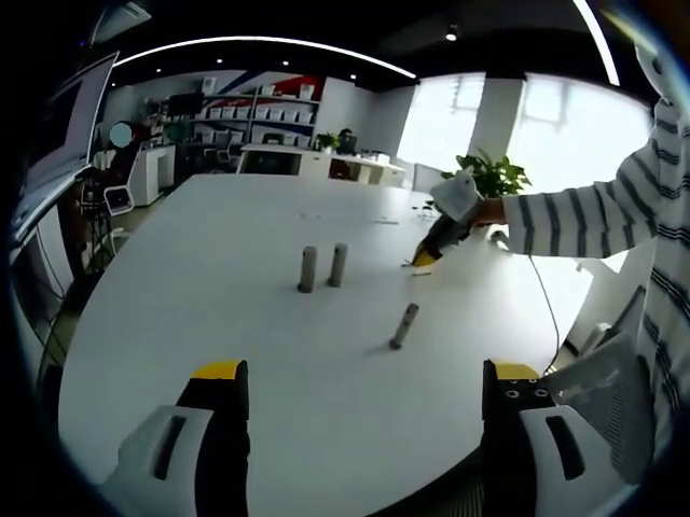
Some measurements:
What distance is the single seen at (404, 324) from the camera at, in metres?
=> Depth: 0.250 m.
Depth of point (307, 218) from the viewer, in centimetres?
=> Close to 57.8 cm.
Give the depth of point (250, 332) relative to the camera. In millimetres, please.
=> Approximately 234 mm.
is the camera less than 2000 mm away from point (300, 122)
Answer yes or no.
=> no
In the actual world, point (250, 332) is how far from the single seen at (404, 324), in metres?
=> They're about 0.178 m apart.
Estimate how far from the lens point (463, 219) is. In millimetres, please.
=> 344 mm.
